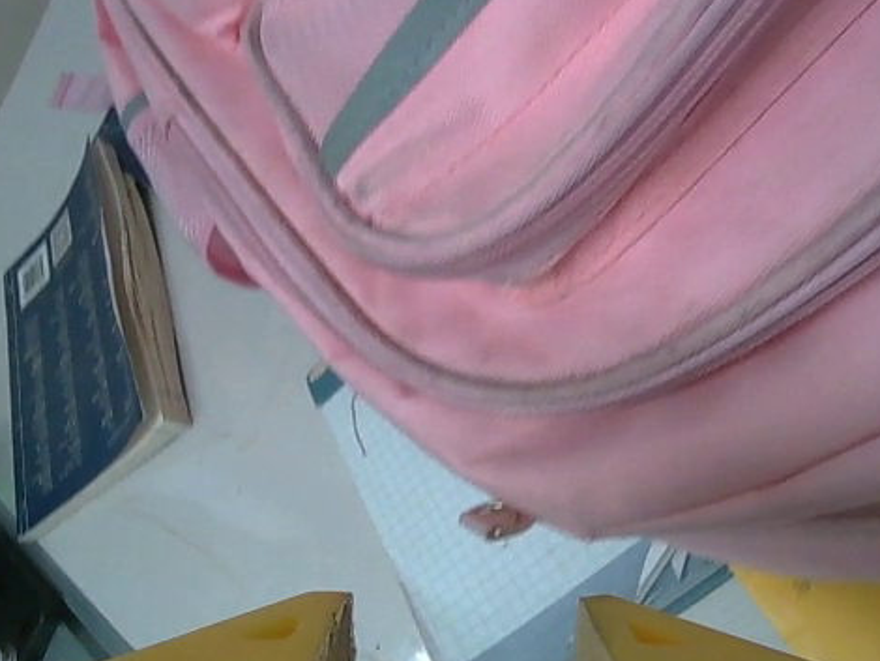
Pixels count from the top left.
Operator: distance left right from fingers to the grid notebook at (495,590)?
Robot: Right 11 millimetres.
Operator: Given the gripper's current pointing direction, how far ahead of the fingertips is the grid notebook at (495,590)?
Robot: 107 millimetres.
